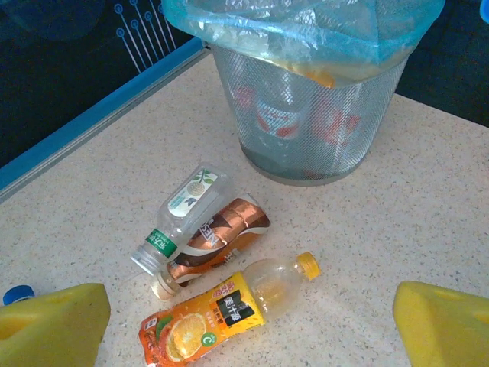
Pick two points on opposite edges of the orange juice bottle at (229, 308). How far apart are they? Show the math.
Physical size ≈ 20.0 cm
Edges: (144, 352), (317, 264)
Apparent size = √((317 − 144)² + (352 − 264)²) = 194 px
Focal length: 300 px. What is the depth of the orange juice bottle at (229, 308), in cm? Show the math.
Distance = focal length × physical size / apparent size = 300 × 20.0 / 194 = 30.9 cm
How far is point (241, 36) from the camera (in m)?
0.244
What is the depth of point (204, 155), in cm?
50.7
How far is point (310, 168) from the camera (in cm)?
41.5
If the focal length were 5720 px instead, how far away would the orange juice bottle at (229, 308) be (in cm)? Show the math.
Distance = focal length × physical size / apparent size = 5720 × 20.0 / 194 = 589.7 cm
